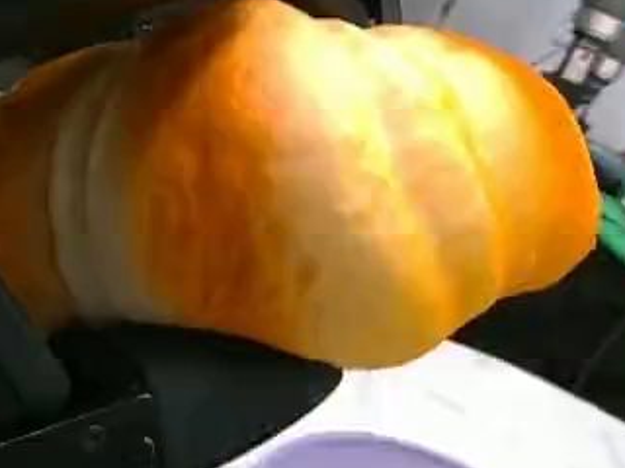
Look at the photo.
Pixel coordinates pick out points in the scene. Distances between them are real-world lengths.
| distance from the spot at [579, 67] to the spot at [399, 453] | 40.0 in |
| 3D dist the spot at [317, 455] to the spot at [557, 381] | 23.6 in |
| nearest pick (the spot at [444, 381], the spot at [399, 453]) | the spot at [399, 453] |
| depth of the spot at [358, 457] | 11.8 in |
| the spot at [557, 381] distance to camera | 32.4 in |
| farther of the spot at [579, 67] and the spot at [317, 455] | the spot at [579, 67] |
| est. distance the spot at [358, 457] to the spot at [444, 381] | 7.9 in |
| sensor-to-spot at [620, 429] distance | 21.2 in |
